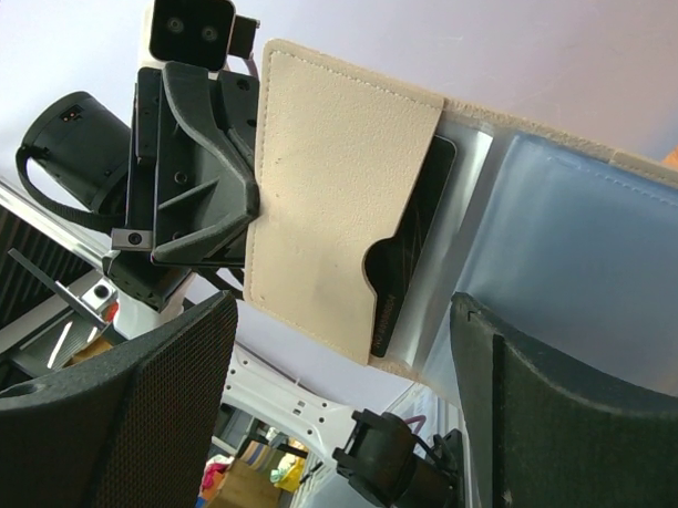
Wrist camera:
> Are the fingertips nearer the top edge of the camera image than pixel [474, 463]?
yes
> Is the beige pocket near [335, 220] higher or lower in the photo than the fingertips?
higher
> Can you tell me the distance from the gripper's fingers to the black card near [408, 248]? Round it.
around 1 inch
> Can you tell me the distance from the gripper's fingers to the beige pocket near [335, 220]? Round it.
around 1 inch
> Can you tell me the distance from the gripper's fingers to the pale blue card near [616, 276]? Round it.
around 3 inches
